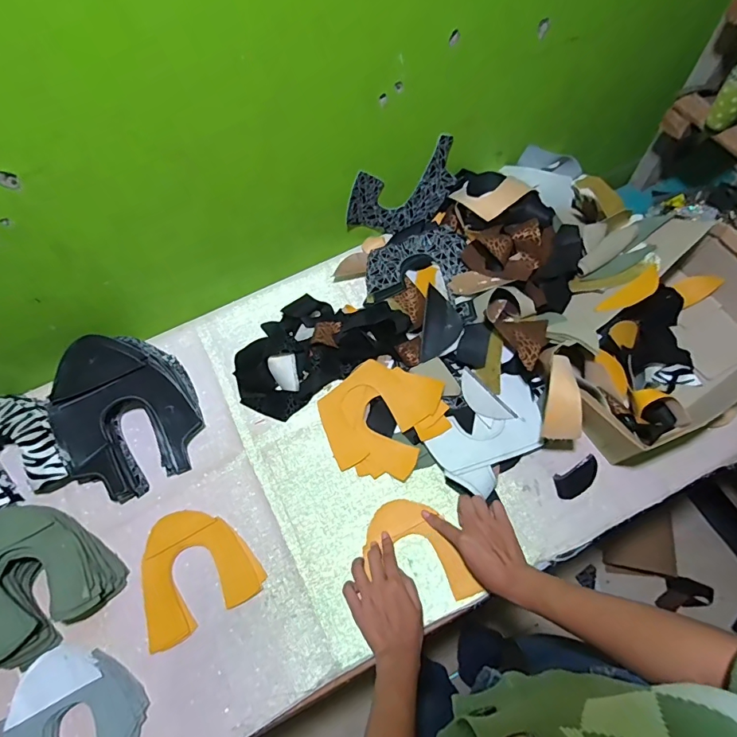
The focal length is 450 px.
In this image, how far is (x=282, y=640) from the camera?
0.584 metres

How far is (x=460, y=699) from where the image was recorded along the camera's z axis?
36.6 centimetres

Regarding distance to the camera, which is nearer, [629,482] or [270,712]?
[270,712]

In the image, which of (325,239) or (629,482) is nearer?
(629,482)

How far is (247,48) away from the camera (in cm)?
48.4

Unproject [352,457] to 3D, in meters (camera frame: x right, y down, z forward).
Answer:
(-0.023, 0.134, 0.674)

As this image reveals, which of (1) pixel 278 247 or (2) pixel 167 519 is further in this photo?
(1) pixel 278 247

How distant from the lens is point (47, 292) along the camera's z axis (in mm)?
621

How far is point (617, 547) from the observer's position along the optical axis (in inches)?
49.92

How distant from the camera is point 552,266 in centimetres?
69.1

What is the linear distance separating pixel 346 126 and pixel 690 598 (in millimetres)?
1474

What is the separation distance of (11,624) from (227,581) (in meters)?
0.264

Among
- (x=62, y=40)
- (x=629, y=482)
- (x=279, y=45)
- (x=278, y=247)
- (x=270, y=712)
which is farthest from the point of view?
(x=278, y=247)

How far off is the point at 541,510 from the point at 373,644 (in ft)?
0.949

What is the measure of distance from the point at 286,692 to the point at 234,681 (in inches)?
2.71

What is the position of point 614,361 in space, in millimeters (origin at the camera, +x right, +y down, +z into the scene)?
(332, -9, 602)

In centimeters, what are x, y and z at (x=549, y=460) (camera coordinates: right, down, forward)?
(26.6, 13.5, 65.5)

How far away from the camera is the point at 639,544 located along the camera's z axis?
1.252 metres

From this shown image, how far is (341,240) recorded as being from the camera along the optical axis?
80.4cm

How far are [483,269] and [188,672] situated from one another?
0.717 metres

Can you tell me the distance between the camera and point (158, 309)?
2.439 ft

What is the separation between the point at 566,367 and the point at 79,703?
75.3cm

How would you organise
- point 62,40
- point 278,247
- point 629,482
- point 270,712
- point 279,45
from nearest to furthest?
point 62,40
point 279,45
point 270,712
point 629,482
point 278,247
